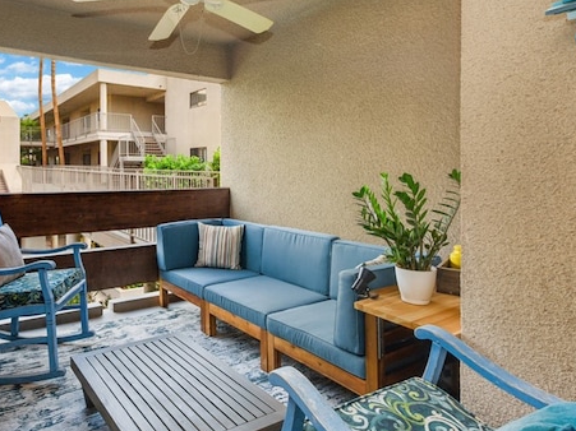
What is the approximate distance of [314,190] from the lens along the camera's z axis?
12.4 feet

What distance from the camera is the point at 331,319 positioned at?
2629mm

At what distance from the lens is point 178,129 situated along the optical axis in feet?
32.1

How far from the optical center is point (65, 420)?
222 cm

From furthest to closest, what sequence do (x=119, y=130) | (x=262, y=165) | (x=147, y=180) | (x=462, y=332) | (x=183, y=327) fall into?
1. (x=119, y=130)
2. (x=147, y=180)
3. (x=262, y=165)
4. (x=183, y=327)
5. (x=462, y=332)

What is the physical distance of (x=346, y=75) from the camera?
135 inches

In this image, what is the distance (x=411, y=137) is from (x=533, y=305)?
5.89ft

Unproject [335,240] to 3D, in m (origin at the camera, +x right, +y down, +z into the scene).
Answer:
(0.35, 0.18, 3.28)

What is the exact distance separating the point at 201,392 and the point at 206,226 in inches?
90.4

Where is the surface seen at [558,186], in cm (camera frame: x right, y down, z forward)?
(84, -9, 136)

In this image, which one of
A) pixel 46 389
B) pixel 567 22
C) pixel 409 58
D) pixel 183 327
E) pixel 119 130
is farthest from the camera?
pixel 119 130

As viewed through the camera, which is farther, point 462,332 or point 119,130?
point 119,130

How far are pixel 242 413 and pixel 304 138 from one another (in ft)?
8.62

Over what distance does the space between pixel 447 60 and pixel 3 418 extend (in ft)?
11.0

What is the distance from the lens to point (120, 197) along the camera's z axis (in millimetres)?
4020

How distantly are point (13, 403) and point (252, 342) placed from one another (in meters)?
1.59

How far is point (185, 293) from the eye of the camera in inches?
144

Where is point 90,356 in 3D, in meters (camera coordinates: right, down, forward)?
(-1.07, 0.76, 2.25)

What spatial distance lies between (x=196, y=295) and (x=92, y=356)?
4.15ft

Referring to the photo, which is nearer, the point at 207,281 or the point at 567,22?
the point at 567,22

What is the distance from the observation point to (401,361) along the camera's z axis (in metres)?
2.25

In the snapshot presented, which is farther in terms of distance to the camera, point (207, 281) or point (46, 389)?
point (207, 281)

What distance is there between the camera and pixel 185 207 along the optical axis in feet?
14.7
